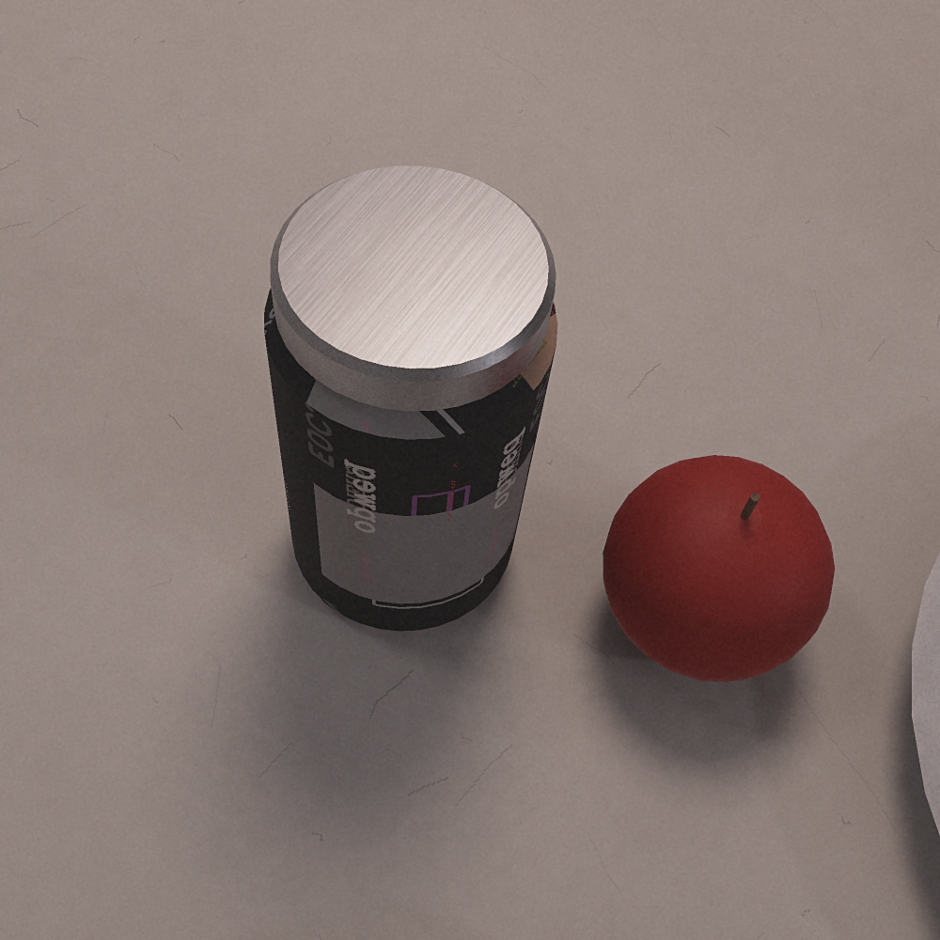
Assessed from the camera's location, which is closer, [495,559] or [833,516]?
[495,559]

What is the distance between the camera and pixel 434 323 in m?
0.246

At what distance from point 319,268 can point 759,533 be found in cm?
13.9

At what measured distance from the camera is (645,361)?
1.353ft

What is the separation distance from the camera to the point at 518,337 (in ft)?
0.807

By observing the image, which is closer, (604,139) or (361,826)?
(361,826)

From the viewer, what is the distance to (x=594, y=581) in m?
0.363

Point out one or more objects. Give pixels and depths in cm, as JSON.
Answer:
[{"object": "jar", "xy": [408, 387], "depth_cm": 24.1}]

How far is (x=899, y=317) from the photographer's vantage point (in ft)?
1.419

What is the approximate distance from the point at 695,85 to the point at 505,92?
0.280ft

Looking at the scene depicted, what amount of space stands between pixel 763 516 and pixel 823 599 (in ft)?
0.100

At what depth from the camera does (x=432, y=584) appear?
1.042 ft

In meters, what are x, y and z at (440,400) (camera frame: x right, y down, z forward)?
(-0.007, -0.015, 0.247)

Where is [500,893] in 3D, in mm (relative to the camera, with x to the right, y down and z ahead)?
(8, 117, 309)

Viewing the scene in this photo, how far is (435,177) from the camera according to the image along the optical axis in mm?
270

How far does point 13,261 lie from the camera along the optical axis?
1.366 feet

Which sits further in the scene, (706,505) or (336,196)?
(706,505)

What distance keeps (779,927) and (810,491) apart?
145 millimetres
